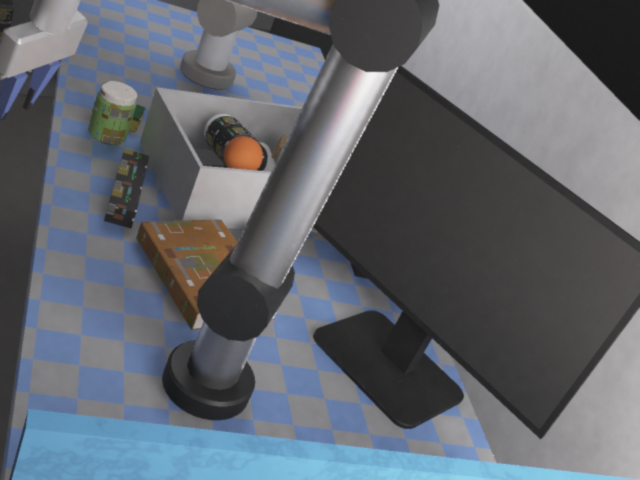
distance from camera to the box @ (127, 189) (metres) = 1.4
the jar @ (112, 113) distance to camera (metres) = 1.5
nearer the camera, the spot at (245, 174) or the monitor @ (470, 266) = monitor @ (470, 266)
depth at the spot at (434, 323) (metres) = 1.3
